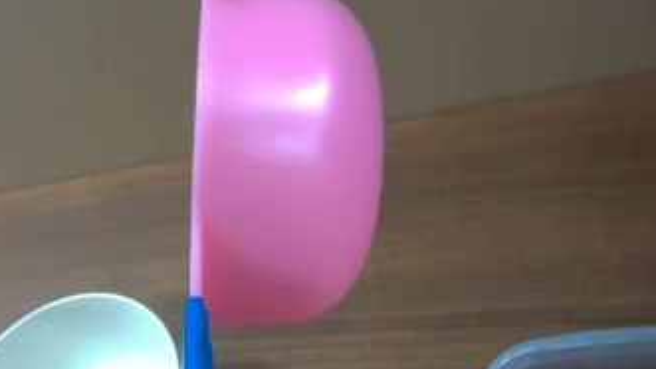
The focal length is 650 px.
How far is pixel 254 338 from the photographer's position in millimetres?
507

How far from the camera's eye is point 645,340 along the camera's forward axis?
37.1 centimetres

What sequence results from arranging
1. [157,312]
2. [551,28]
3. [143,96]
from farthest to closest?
[143,96] → [551,28] → [157,312]

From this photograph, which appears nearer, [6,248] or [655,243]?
[655,243]

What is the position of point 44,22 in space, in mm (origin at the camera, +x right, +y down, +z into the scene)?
(-260, -150, 557)

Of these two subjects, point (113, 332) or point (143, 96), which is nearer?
point (113, 332)

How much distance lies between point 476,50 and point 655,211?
19.0cm

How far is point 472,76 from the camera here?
615 mm

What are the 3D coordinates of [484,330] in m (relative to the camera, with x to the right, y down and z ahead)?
(0.106, 0.102, 0.476)

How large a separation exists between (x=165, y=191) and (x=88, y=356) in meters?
0.231

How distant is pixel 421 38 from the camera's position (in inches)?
23.03

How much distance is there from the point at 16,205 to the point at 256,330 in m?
0.360

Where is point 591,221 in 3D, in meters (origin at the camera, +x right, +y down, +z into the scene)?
(0.191, 0.028, 0.520)

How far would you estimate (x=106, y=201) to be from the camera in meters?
0.659

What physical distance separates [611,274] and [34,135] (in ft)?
1.800

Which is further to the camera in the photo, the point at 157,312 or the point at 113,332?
the point at 157,312

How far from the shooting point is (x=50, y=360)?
0.443 metres

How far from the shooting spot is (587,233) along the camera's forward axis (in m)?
0.514

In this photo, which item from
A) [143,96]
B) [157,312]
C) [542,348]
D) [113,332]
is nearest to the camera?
[542,348]

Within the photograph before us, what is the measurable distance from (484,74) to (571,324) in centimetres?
24.5

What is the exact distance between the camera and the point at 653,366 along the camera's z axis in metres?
0.382

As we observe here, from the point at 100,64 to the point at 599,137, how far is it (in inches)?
17.45

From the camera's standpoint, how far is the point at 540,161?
570 millimetres
